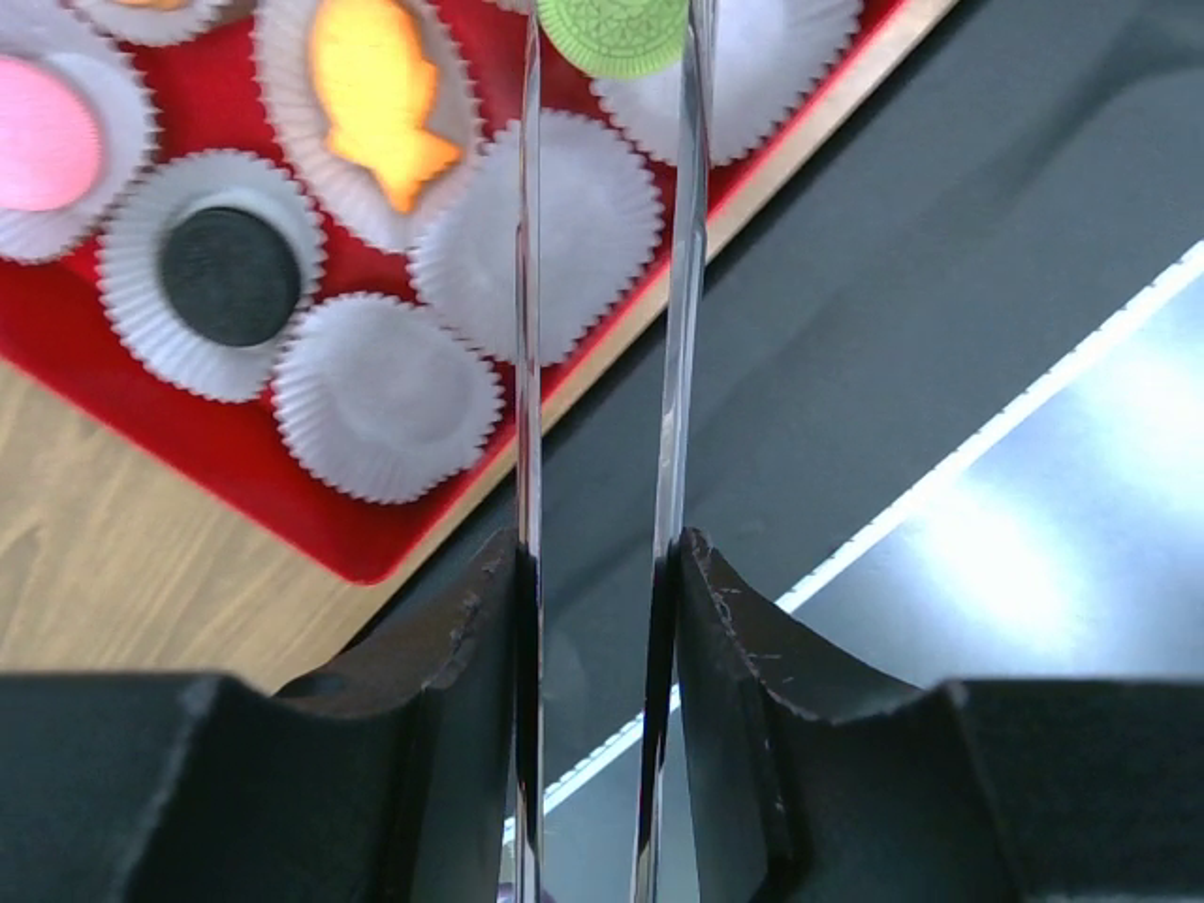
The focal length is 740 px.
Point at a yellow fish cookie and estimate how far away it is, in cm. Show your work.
Pixel: (373, 76)
Opposite edges: (329, 118), (436, 84)
Apparent size = sqrt((436 - 329)^2 + (118 - 84)^2) = 112 px
Physical size: about 3.5 cm
Depth = focal length * physical size / apparent size = 740 * 3.5 / 112 = 23.1 cm
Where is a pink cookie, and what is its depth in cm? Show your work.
Pixel: (51, 155)
Opposite edges: (51, 74), (51, 209)
Apparent size = 209 - 74 = 135 px
Physical size: about 4.1 cm
Depth = focal length * physical size / apparent size = 740 * 4.1 / 135 = 22.5 cm
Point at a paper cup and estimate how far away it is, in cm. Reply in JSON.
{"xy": [386, 405], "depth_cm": 27.5}
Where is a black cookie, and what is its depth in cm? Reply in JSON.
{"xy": [228, 268], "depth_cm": 24.6}
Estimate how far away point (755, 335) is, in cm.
27.2
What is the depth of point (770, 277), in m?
0.264
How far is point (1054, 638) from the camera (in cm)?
32.8
